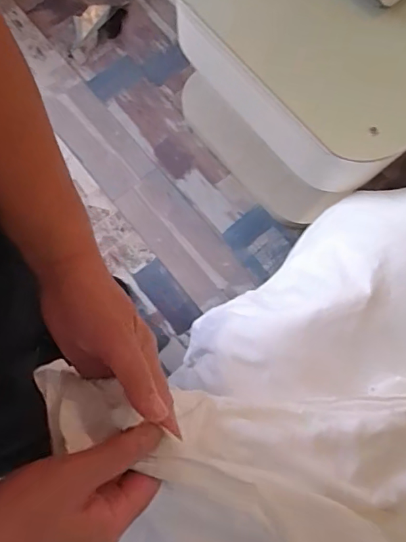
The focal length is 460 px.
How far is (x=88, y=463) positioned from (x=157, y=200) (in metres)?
1.096

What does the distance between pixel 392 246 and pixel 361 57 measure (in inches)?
14.14

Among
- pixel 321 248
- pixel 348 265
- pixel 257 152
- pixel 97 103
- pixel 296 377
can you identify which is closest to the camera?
pixel 296 377

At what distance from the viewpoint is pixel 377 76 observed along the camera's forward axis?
0.805 m

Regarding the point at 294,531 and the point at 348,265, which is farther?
the point at 348,265

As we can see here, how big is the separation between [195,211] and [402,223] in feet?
2.194

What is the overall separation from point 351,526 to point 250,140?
0.950 meters

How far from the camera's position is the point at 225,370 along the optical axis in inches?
28.51

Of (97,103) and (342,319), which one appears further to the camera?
(97,103)

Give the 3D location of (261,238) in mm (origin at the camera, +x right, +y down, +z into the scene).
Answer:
(171, -108, 1326)

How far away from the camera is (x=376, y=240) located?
80.3cm

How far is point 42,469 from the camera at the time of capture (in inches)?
11.79

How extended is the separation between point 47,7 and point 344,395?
1.539 m

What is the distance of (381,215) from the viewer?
2.709 feet

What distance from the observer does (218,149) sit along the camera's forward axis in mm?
1314

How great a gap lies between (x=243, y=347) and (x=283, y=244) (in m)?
0.634

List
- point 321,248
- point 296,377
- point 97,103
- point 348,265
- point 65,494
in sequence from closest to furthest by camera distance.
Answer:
point 65,494, point 296,377, point 348,265, point 321,248, point 97,103

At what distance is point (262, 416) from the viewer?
651 mm

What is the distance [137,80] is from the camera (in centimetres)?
140.1

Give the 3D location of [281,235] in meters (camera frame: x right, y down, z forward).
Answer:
(0.230, -0.116, 1.325)

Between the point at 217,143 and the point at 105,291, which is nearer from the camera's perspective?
the point at 105,291

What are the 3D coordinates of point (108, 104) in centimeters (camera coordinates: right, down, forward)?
(-30.3, -54.2, 139.3)

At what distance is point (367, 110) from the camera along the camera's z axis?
80.4 centimetres
